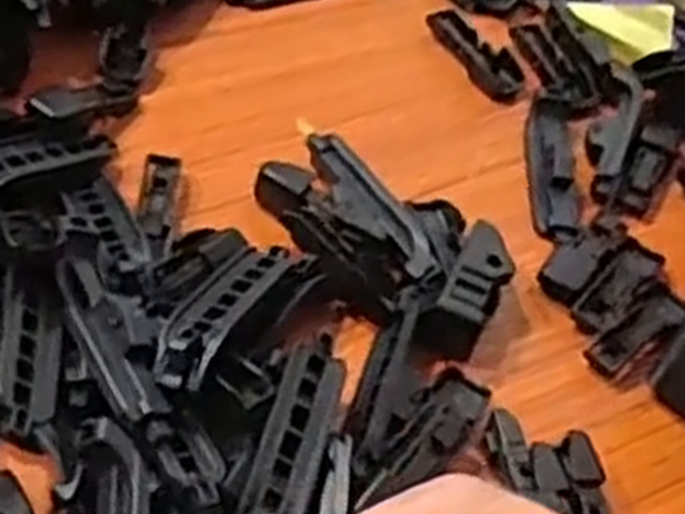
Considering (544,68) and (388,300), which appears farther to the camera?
(544,68)

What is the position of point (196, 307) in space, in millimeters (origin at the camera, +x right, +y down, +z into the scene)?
(-43, 15, 353)

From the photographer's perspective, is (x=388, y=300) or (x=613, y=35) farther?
(x=613, y=35)

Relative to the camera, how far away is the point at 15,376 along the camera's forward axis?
315 mm

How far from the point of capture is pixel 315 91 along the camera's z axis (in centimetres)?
48.4

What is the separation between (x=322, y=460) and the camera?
0.342 meters

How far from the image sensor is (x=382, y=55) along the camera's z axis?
504mm

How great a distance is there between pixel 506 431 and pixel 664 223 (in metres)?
0.148

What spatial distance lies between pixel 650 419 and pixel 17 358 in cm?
20.6

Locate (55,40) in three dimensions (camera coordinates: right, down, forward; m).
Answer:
(-0.110, -0.083, 0.454)

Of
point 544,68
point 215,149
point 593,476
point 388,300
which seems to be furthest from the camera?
point 544,68

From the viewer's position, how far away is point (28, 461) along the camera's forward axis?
0.340 meters

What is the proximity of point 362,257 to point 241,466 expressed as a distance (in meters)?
0.102

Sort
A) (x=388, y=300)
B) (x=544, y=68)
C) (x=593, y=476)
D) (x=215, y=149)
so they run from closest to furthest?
1. (x=593, y=476)
2. (x=388, y=300)
3. (x=215, y=149)
4. (x=544, y=68)

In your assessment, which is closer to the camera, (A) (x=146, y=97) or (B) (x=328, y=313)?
(B) (x=328, y=313)

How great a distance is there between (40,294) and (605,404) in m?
0.187

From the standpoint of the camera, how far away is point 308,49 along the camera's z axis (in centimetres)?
49.8

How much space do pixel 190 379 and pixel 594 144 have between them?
0.719ft

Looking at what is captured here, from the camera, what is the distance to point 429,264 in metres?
0.406

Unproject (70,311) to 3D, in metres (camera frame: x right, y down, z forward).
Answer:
(-0.079, 0.016, 0.343)

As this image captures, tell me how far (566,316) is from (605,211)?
2.20 inches

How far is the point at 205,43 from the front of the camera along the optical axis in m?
0.485

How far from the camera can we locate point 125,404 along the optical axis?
324 mm
